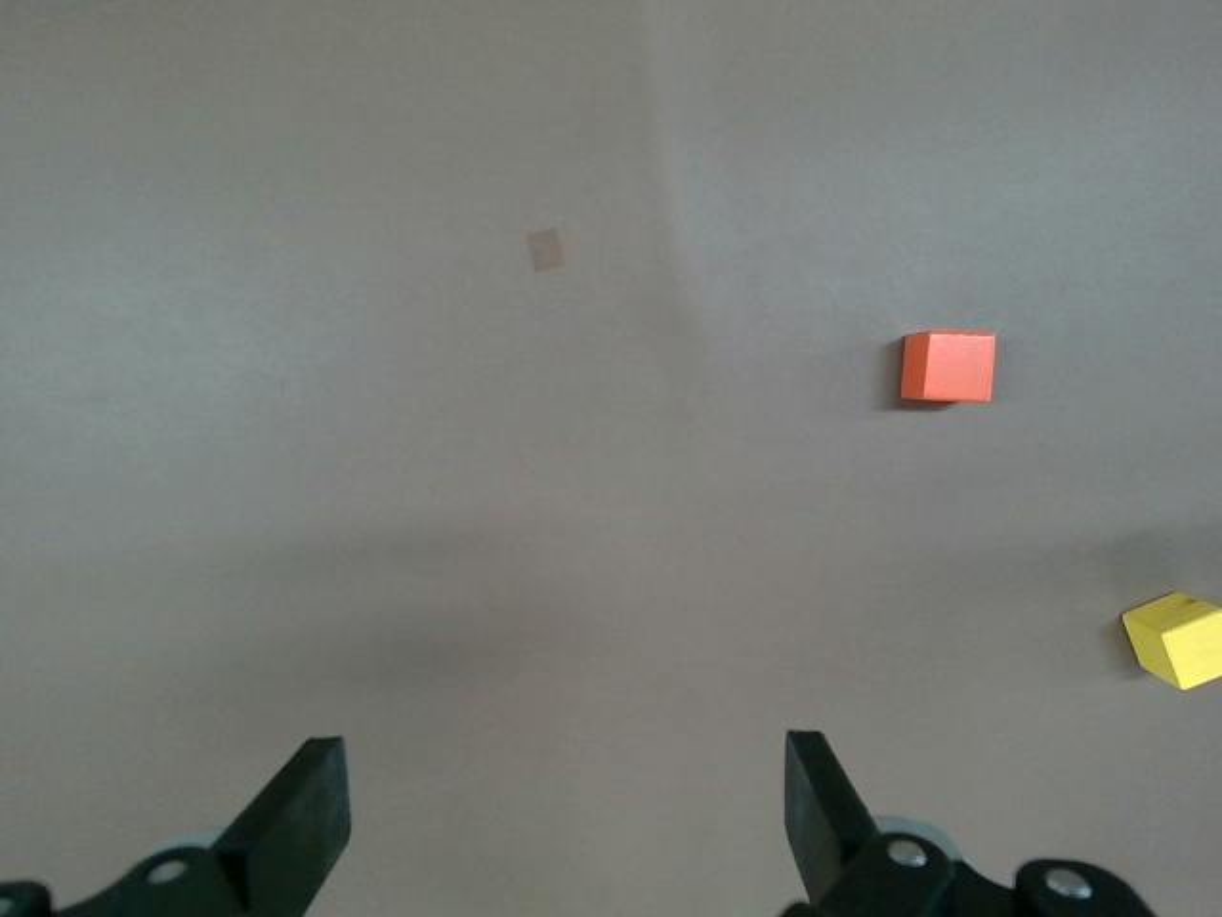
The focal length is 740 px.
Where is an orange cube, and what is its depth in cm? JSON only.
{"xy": [948, 363], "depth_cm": 52.3}
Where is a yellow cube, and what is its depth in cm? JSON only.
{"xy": [1173, 629], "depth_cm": 54.3}
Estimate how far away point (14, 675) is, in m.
0.62
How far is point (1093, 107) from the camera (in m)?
0.55
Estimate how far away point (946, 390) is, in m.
0.53
